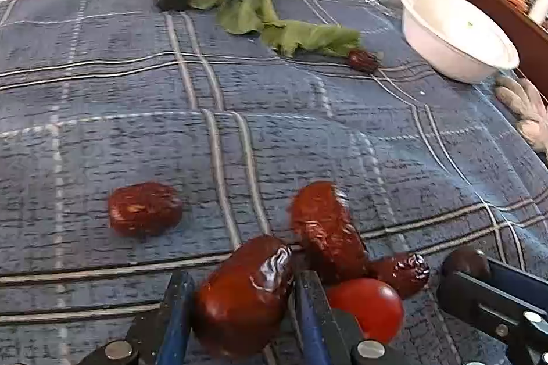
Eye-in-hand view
Prompt: Given that the large glossy red date at x=245, y=303 won't move, must the red cherry tomato at x=367, y=308 go left or right to reach it? Return JSON.
Response: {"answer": "left"}

Prompt: To move the large glossy red date at x=245, y=303 onto the spot where the small date at x=402, y=268 is, which way and how far in camera left/right, up/down and forward/back? Give it in metres. No need to be exact. Positive means right and down and forward. Return JSON.
Response: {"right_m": 0.06, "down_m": 0.00, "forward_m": 0.03}

Prompt: The wrinkled date at x=326, y=230 remains still. In the picture, must the large glossy red date at x=245, y=303 travel down or up to get to it? Return JSON.
Response: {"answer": "up"}

Prompt: Looking at this image, is the large glossy red date at x=245, y=303 narrow enough for a gripper whose fingers open to 0.04 m? Return JSON.
Response: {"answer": true}

Prompt: Relative to the photo, should the wrinkled date at x=326, y=230 be pushed down or up so it arrives at the red cherry tomato at x=367, y=308? Return JSON.
Response: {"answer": "down"}

